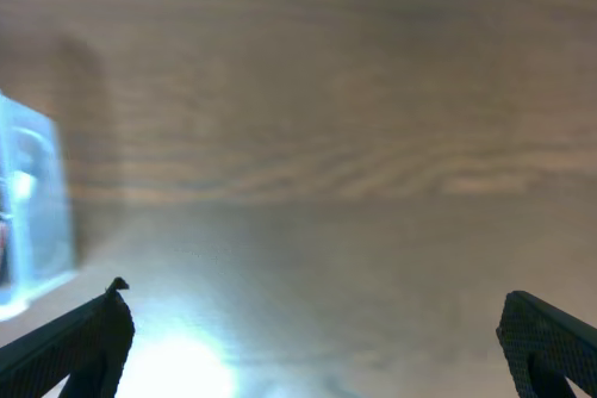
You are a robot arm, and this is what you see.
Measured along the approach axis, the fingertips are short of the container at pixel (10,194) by 18 centimeters.
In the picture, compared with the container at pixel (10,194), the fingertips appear lower.
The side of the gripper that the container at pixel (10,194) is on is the left.
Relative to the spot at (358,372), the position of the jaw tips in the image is higher.
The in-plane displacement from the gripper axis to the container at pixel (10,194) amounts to 23 centimeters to the left and 6 centimeters down.
